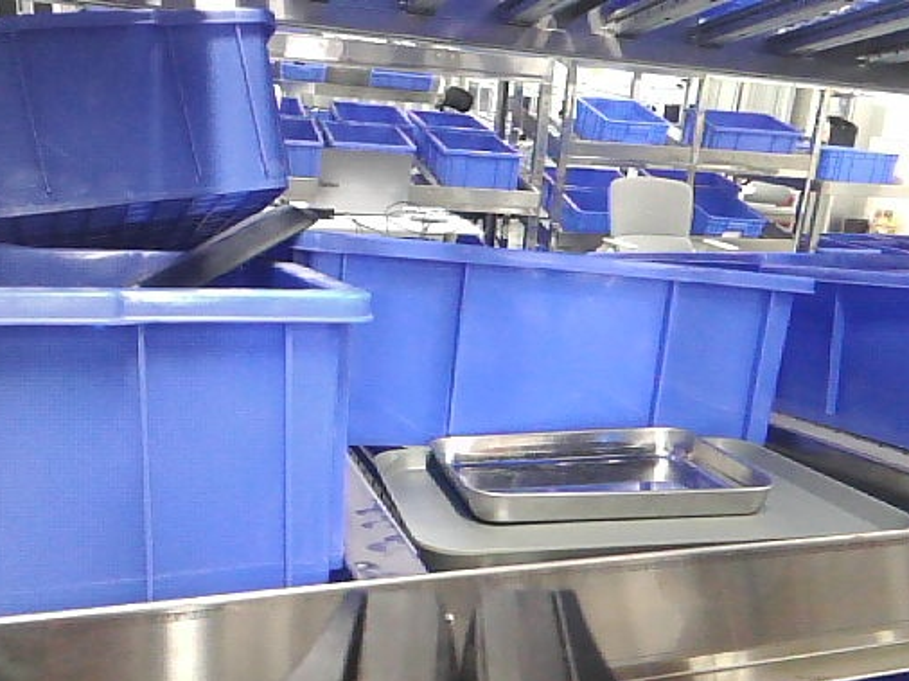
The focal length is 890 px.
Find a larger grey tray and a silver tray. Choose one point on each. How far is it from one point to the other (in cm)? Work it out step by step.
Larger grey tray: pixel (825, 505), depth ≈ 68.7 cm
Silver tray: pixel (600, 471), depth ≈ 74.2 cm
Offset in the image plane ≈ 16.4 cm
Depth offset = 74.2 - 68.7 = 5.5 cm
Straight-line distance = sqrt(offset in the image plane^2 + depth offset^2) = sqrt(16.4^2 + 5.5^2) = 17.3 cm
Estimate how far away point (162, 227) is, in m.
0.97
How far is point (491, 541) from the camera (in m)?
0.58
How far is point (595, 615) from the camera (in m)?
0.50
